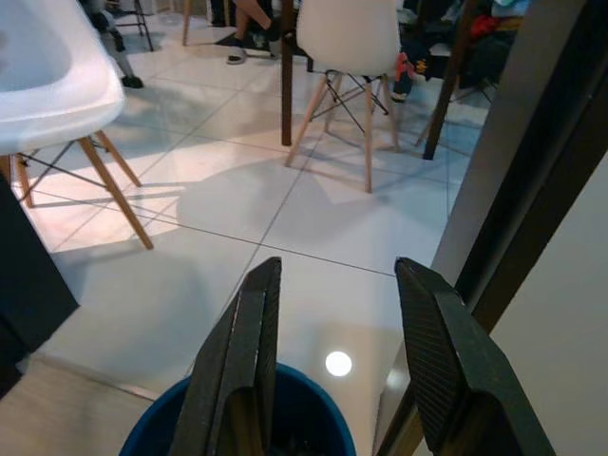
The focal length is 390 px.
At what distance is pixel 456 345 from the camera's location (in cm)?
7.3

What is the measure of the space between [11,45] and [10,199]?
46.2 centimetres

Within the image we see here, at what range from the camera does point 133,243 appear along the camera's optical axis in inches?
43.38

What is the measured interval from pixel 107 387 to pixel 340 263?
2.075ft

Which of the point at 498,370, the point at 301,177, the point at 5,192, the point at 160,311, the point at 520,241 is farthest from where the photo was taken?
the point at 301,177

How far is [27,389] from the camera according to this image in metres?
0.82

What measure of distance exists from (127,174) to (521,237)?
1244mm

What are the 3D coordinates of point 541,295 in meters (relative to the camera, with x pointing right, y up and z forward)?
(0.169, -0.052, 0.274)

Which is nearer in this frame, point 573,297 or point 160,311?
point 573,297

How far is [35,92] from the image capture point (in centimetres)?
95.3

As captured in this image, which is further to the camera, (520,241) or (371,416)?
(371,416)

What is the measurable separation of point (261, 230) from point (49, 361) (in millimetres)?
613

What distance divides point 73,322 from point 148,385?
25.8 cm

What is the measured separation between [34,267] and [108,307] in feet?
0.63

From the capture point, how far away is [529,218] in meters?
0.24

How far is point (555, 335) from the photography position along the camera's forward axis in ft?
0.97

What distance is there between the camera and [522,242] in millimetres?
252

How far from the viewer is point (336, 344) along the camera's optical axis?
900 mm

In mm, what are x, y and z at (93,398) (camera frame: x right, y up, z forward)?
(-448, -371, 808)

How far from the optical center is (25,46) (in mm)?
965

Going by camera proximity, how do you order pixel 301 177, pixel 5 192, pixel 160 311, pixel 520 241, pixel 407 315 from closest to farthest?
pixel 407 315 < pixel 520 241 < pixel 5 192 < pixel 160 311 < pixel 301 177

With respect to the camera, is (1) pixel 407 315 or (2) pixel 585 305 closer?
(1) pixel 407 315

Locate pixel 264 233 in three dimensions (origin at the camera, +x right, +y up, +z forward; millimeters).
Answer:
(-123, -31, 1164)
